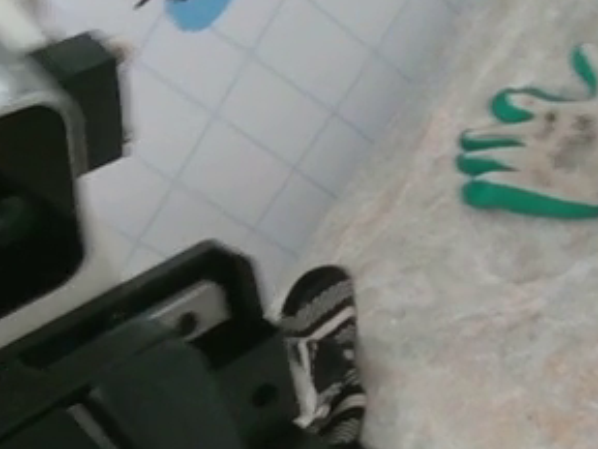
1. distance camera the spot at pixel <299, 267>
74.8cm.
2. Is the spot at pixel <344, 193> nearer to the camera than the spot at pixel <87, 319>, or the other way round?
The spot at pixel <87, 319>.
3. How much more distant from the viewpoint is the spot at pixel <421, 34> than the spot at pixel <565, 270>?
31.9cm.
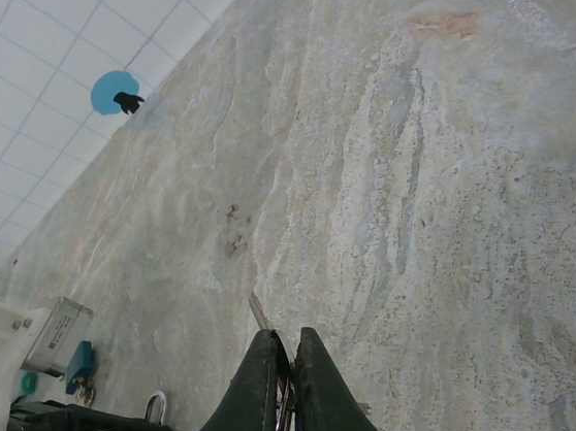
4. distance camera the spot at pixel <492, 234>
18.8cm.
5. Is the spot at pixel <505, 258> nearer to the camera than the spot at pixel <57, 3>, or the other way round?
The spot at pixel <505, 258>.
